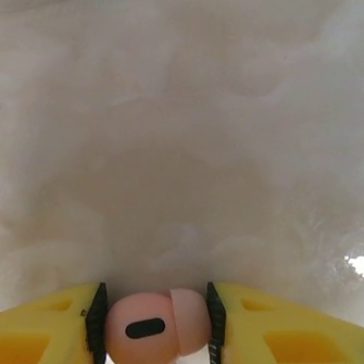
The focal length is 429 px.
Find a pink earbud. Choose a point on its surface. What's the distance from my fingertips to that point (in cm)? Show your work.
Where the fingertips would meet: at (158, 304), depth ~ 9.3 cm
Pink earbud: at (147, 326), depth ~ 8.4 cm
Forward = object depth - fingertip depth = 8.4 - 9.3 = -0.9 cm
Right of the fingertips ~ -0.2 cm
Down from the fingertips ~ 0.1 cm
Distance = sqrt(forward**2 + right**2 + down**2) = sqrt((-0.9)**2 + (-0.2)**2 + 0.1**2) = 0.9 cm
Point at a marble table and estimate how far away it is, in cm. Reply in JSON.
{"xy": [264, 127], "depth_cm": 8.5}
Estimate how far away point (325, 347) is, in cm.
6.7
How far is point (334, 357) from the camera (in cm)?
6.4
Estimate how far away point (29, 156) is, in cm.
8.7
